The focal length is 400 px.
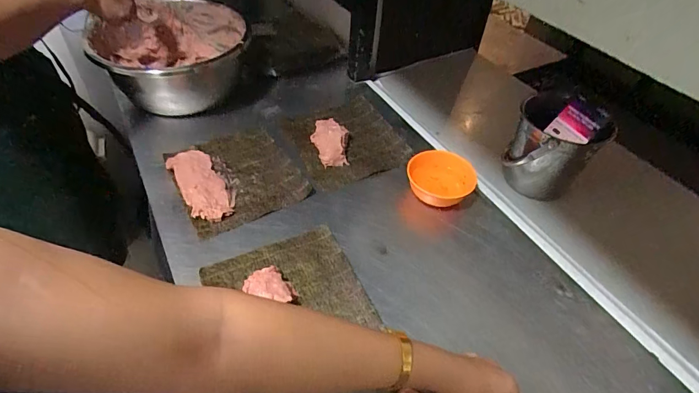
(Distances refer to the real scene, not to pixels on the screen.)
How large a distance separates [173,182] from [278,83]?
36.2cm

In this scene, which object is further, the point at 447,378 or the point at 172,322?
the point at 447,378

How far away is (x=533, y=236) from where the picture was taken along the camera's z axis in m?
0.608

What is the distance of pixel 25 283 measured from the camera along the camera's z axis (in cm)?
18.7

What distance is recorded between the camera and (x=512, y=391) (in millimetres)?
403

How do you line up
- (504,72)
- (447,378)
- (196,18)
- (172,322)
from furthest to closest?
(504,72) → (196,18) → (447,378) → (172,322)

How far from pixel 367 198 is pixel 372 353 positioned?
0.347 metres

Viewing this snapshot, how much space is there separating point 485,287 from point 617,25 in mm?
350

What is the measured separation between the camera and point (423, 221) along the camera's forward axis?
621mm

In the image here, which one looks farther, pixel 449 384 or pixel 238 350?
pixel 449 384

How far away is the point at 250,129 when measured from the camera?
2.354 feet

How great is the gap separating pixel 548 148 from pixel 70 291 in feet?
1.884

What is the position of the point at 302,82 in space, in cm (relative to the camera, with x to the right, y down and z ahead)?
(-10.4, -25.0, 87.3)

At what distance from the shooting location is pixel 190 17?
83.2 cm

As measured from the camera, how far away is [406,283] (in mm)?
541

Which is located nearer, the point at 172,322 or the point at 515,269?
the point at 172,322

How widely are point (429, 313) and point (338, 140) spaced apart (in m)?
0.324

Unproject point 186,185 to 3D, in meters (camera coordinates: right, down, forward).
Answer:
(-0.256, -0.017, 0.621)

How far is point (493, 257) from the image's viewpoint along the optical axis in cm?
56.9

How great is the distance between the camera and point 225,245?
0.574 m

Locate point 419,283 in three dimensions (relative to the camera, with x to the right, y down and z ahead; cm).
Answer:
(9.4, 11.7, 54.0)

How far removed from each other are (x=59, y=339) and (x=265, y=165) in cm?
50.4

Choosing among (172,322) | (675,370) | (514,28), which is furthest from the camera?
(514,28)
